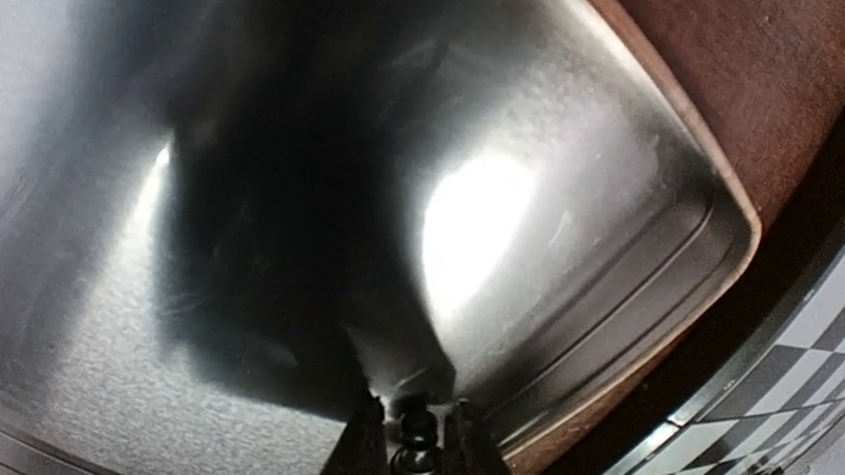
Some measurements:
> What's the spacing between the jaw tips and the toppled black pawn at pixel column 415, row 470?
I estimate 0.4in.
